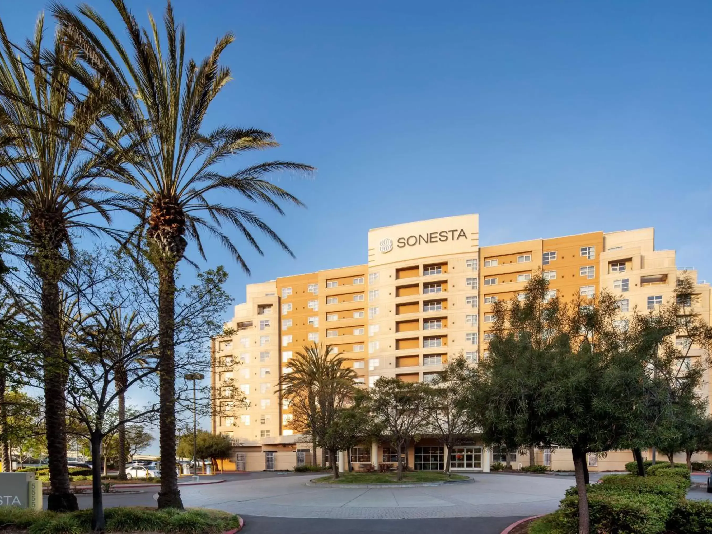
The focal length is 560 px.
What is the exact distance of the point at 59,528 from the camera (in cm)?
1510

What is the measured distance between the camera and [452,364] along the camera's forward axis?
41482mm

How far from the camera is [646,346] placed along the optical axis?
15020 millimetres

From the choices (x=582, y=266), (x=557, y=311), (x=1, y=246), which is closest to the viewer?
(x=1, y=246)

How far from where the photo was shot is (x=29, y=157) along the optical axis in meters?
18.8

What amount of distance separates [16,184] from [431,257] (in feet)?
193

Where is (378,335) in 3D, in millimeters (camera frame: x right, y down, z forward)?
(2971, 9181, 75210)

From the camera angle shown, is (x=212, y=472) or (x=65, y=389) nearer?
(x=65, y=389)

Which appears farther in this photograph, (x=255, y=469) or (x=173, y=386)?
(x=255, y=469)

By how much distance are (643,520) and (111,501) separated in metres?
24.7

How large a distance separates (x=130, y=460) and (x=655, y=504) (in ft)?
242

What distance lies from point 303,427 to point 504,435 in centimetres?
3908

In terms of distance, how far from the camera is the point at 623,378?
1245 centimetres

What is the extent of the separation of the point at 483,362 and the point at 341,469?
52.9 metres

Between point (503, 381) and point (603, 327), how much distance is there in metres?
6.01

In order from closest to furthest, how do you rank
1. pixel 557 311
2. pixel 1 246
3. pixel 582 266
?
pixel 1 246, pixel 557 311, pixel 582 266

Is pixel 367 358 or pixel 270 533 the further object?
pixel 367 358

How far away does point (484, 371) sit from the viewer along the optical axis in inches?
629

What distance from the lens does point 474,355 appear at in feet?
228

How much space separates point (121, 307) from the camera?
1666cm

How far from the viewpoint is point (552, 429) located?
13.0 meters

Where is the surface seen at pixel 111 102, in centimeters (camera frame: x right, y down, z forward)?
(-812, -546, 1857)

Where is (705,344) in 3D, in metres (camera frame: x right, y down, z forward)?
(13.06, 2.91, 21.36)
